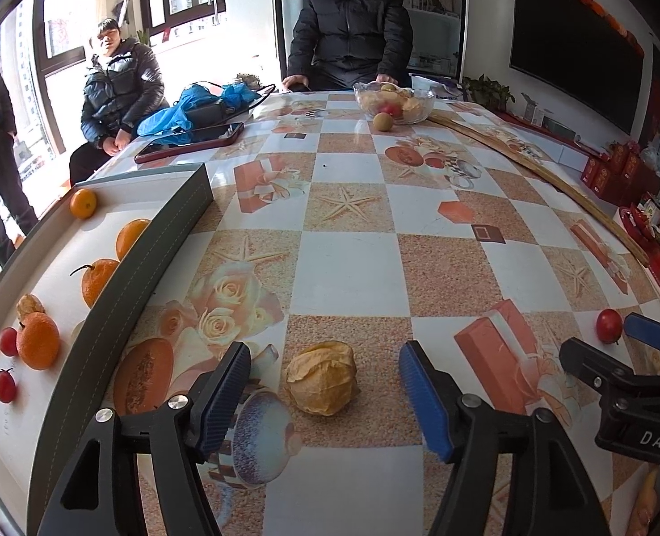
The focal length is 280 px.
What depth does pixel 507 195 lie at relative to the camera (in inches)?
8.89

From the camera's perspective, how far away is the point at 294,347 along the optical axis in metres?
0.126

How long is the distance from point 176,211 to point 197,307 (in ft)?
0.240

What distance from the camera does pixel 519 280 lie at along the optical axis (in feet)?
0.501

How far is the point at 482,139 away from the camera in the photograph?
0.319 meters

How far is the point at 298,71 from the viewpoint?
95.4 cm

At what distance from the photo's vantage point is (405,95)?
342 mm

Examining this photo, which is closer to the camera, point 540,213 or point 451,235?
point 451,235

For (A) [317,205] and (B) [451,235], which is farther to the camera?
(A) [317,205]

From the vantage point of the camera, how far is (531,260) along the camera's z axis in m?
0.166

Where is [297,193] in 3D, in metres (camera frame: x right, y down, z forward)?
(-0.026, -0.060, 0.215)

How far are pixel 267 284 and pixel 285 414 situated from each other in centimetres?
7.4

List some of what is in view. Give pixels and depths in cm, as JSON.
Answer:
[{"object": "table", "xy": [348, 276], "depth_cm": 15.6}, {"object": "papery yellow fruit", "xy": [322, 384], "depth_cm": 9.6}]

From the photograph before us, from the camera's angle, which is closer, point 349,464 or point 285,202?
point 349,464

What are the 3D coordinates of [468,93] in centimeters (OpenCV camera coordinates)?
(104.2, -132.4, 156.9)

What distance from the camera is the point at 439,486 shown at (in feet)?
0.259

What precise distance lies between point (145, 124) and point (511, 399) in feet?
1.969

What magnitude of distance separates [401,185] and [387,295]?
0.120 meters
